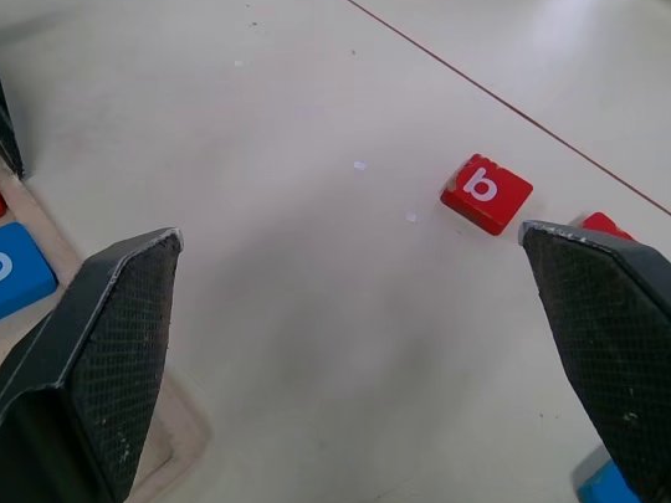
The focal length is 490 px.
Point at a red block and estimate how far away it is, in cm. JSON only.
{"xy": [483, 191], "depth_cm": 22.0}
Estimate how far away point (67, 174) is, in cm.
21.3
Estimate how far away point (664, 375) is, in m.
0.064
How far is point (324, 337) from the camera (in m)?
0.179
